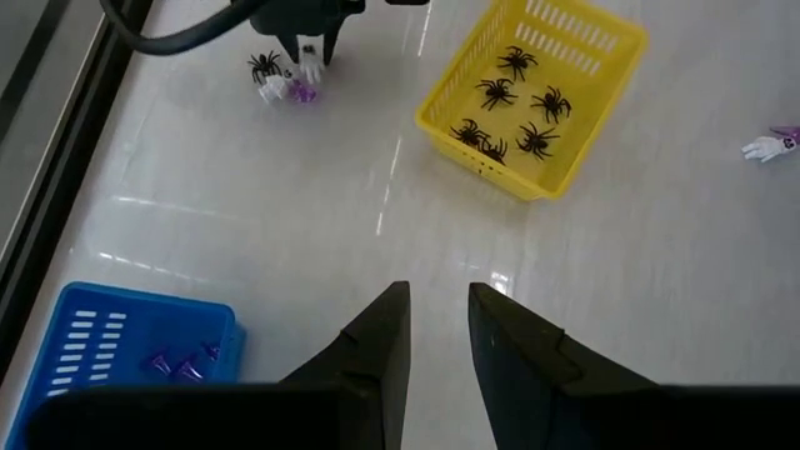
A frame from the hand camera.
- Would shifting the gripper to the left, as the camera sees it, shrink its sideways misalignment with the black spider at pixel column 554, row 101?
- No.
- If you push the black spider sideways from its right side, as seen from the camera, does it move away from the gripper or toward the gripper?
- Toward the gripper.
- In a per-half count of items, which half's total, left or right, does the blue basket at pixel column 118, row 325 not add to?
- Right.
